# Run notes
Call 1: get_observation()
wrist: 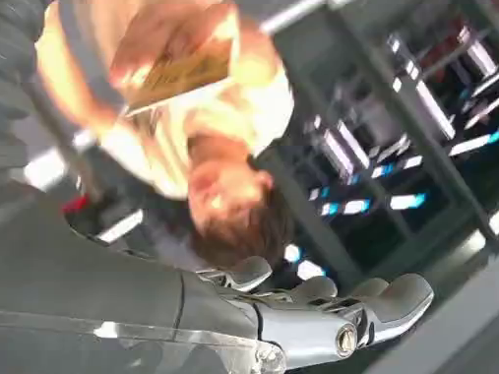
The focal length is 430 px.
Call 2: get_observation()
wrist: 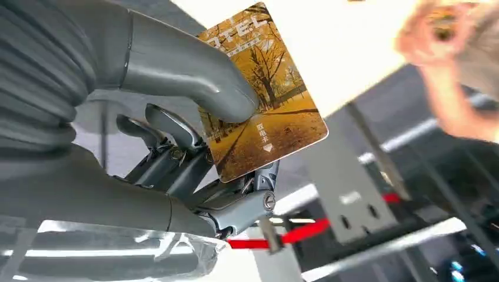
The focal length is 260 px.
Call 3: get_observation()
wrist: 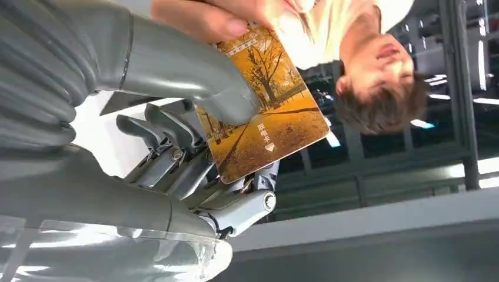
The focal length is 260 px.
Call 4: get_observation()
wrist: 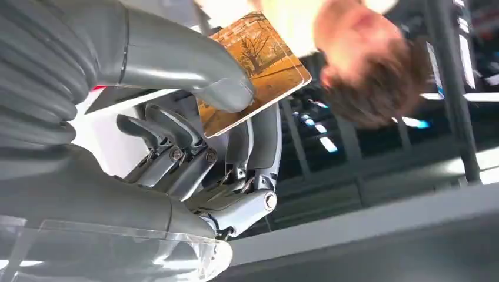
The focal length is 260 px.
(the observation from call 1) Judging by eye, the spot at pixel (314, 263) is 3.4 m from the camera.
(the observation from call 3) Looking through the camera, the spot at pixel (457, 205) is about 2.9 m away.
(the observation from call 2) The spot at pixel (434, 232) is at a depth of 0.7 m.
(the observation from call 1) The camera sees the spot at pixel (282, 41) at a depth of 3.4 m.
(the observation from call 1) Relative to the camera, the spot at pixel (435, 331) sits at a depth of 3.2 m.
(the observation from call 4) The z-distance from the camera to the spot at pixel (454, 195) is 2.9 m.
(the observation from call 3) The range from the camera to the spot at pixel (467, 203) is 2.9 m.
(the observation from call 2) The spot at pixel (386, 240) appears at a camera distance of 0.8 m.
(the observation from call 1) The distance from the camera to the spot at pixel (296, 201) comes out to 3.4 m.
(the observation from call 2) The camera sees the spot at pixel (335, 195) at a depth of 0.9 m.
